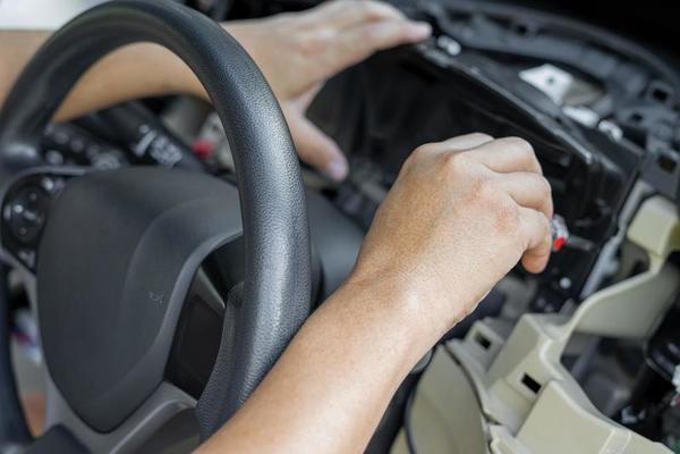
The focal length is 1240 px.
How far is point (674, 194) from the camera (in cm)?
80.6
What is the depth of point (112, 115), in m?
1.015
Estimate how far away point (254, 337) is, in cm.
62.3
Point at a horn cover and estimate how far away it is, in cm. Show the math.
Position in the image: (124, 279)
Endpoints: (74, 409), (167, 170)
Span in the image = √((167 − 74)² + (409 − 170)²) = 256 px
Physical span ≈ 16.0 cm
Distance = focal length × physical span / span in the image = 1240 × 16.0 / 256 = 77.5 cm
